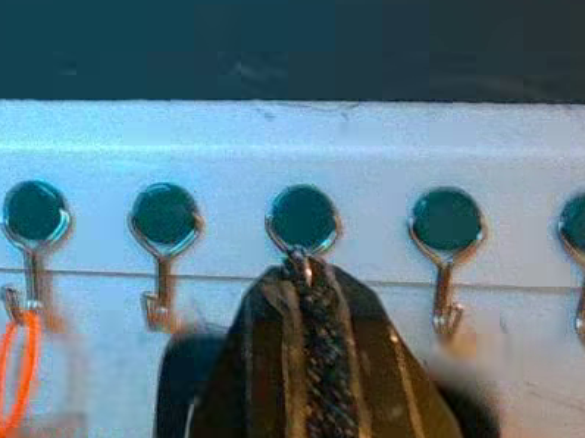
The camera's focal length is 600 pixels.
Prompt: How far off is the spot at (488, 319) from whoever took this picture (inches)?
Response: Close to 6.6 inches.

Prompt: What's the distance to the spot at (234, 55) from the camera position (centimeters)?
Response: 18.5 centimeters.

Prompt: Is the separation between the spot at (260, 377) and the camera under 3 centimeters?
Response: Nope

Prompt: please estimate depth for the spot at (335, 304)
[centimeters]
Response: Somewhere near 8.8 centimeters.

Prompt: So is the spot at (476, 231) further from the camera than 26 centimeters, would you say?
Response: Nope

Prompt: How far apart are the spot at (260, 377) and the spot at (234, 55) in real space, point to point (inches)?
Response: About 5.2 inches, straight-line.

